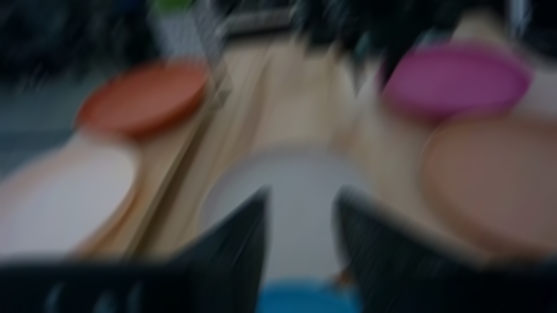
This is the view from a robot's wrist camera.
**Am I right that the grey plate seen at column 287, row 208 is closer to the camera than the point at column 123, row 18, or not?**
yes

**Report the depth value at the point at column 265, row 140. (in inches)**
roughly 15.9 in

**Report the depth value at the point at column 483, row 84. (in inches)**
roughly 15.7 in

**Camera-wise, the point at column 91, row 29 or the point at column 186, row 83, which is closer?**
the point at column 186, row 83

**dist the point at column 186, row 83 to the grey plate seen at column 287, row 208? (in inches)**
roughly 11.0 in

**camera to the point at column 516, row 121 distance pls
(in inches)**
roughly 12.8 in

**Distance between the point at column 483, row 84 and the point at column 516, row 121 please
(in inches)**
roughly 3.9 in

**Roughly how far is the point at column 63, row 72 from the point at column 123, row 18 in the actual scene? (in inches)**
roughly 54.5 in

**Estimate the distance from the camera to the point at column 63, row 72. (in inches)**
roughly 129.0 in

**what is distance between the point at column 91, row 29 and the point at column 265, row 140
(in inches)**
roughly 153.8 in

